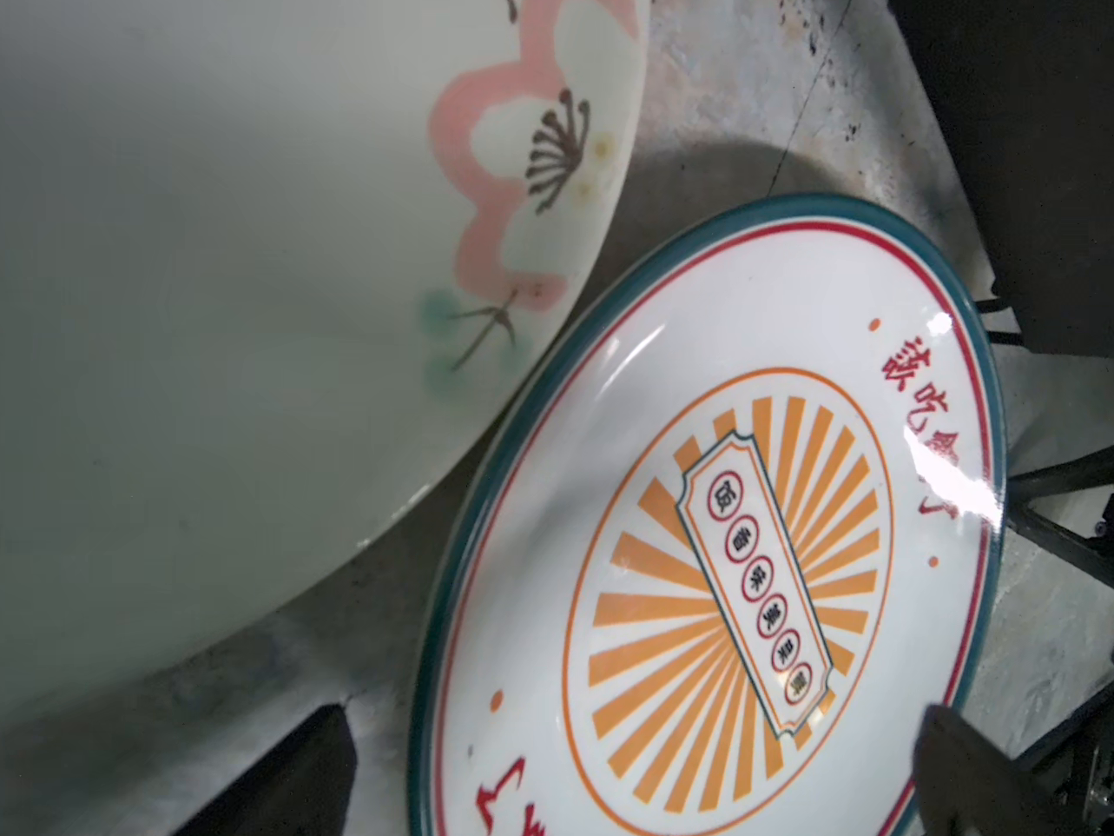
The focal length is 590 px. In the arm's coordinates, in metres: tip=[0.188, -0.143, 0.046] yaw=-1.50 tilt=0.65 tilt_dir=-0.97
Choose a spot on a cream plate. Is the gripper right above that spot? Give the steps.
Cream plate: pixel (716, 582)
Spot straight below the gripper: (536, 635)
Error right in the picture ≈ 0.054 m
Error up in the picture ≈ -0.005 m (as if seen from straight overhead; perspective puts the point's pixel above the landing spot)
Picture right, in the arm's axes = (cos(yaw), sin(yaw)) = (cos(-1.50), sin(-1.50)) = (0.071, -0.997)
Picture up, in the arm's axes = (-sin(yaw), cos(yaw)) = (0.997, 0.071)
Move = error right · picture right + error up · picture up = 0.054 · (0.071, -0.997) + (-0.005) · (0.997, 0.071) = (-0.001, -0.054) m
Goal = tip + move = (0.188, -0.143) + (-0.001, -0.054) = (0.187, -0.197) m
Length of the move = √((-0.001)² + (-0.054)²) = 0.054 m
Lined up (within 0.02 m)? 0.054 ≥ 0.02, so no
